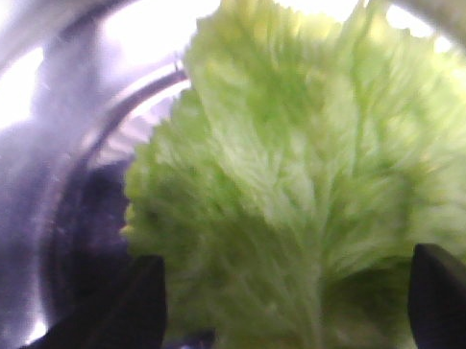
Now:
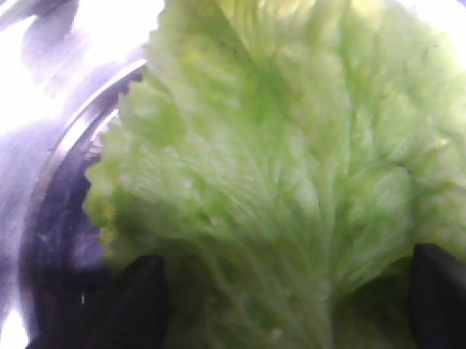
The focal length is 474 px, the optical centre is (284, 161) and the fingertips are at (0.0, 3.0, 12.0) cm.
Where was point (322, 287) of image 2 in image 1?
[313, 268]
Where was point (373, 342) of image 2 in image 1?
[359, 324]
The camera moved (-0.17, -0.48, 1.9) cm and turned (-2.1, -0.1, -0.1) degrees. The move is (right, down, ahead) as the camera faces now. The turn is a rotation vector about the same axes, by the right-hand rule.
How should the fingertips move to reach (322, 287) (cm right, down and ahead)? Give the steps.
Same point in image 1: (313, 268)
Lens distortion: small
With the camera's turn undone = (313, 268) rotated by (2.1, 0.1, 0.1) degrees = (313, 250)
Parallax in y = 250 - 287 = -37 px
Pixels from centre = 250 - 161 = 89 px
Depth = (focal length × move down - pixels from centre × move ahead) / parallax = (474 × (-0.48) - 89 × 1.9) / (-37) = (-227.52 - 169.1) / (-37) = -396.62 / (-37) = 10.7 cm
Right of the camera = (x - centre x) × depth / focal length = (322 - 284) × 10.7 / 474 = 0.9 cm
Down from the camera = (y - centre y) × depth / focal length = (287 - 161) × 10.7 / 474 = 2.8 cm
Offset = (right, down, depth) - fingertips = (0.9, 2.8, 10.7) - (0.0, 3.0, 12.0) = (0.9, -0.2, -1.3) cm
If I closed now, would that point be between the fingertips? yes
